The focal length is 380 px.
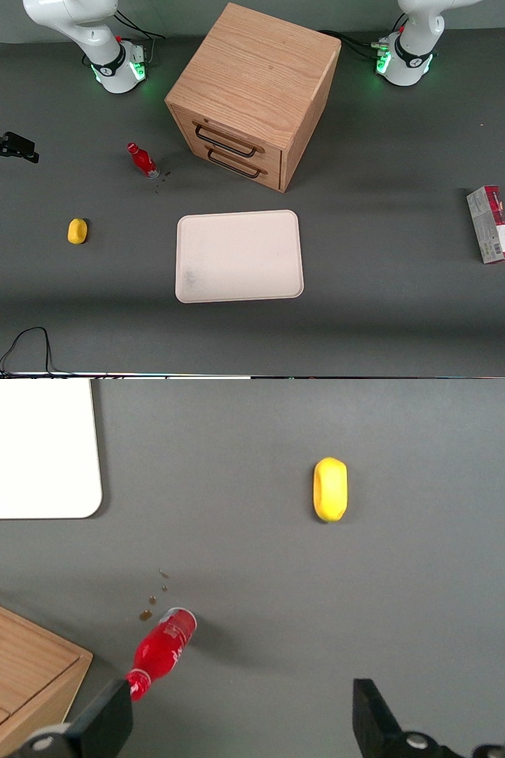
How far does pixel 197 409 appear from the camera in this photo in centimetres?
50.2

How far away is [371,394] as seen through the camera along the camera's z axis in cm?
48.1

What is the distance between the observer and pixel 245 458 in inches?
20.22

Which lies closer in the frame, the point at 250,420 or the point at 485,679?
the point at 250,420

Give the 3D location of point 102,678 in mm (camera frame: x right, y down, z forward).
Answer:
(-244, 178, 618)

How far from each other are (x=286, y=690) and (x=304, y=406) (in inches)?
16.60

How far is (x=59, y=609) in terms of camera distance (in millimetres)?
593

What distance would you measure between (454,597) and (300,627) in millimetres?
229

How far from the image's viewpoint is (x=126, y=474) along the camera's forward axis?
20.93 inches

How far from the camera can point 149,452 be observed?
0.521 metres

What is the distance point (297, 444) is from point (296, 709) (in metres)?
0.408

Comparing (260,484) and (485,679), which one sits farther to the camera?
(485,679)

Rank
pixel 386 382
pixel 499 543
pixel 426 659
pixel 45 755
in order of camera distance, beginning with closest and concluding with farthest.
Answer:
pixel 45 755
pixel 386 382
pixel 499 543
pixel 426 659

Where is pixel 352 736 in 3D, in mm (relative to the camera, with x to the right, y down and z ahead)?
(162, 272, 612)

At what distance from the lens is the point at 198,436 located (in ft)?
1.676

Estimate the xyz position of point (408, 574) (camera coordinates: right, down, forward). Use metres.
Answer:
(0.224, 0.008, 0.538)

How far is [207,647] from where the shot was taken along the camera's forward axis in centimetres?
59.1

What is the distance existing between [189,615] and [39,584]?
23.9 centimetres

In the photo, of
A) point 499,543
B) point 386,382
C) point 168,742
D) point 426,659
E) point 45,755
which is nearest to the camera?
point 45,755

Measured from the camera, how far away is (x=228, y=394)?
1.621ft

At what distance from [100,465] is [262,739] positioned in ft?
1.629

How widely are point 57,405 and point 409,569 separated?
0.543 meters

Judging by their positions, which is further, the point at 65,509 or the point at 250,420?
the point at 65,509
